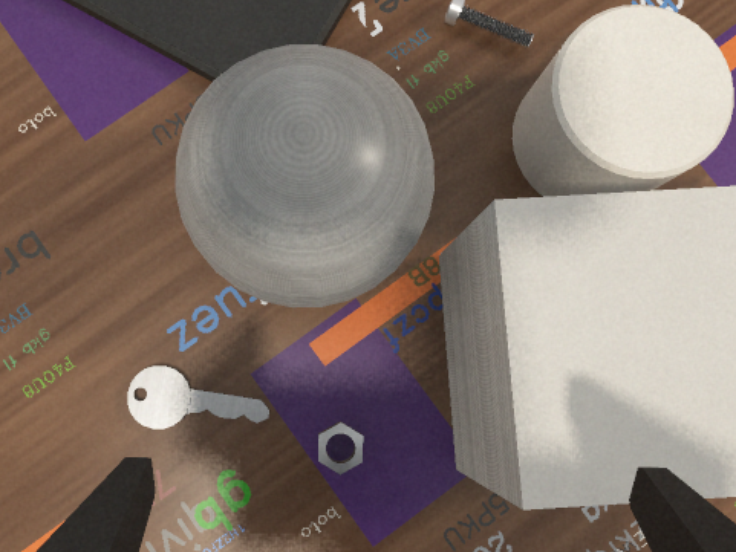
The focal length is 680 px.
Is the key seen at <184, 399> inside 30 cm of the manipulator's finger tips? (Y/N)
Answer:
Y
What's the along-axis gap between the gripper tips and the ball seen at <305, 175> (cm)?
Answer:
6.9 cm
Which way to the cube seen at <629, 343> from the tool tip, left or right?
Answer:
Right
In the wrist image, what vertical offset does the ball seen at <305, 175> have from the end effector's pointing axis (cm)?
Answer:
2.3 cm up
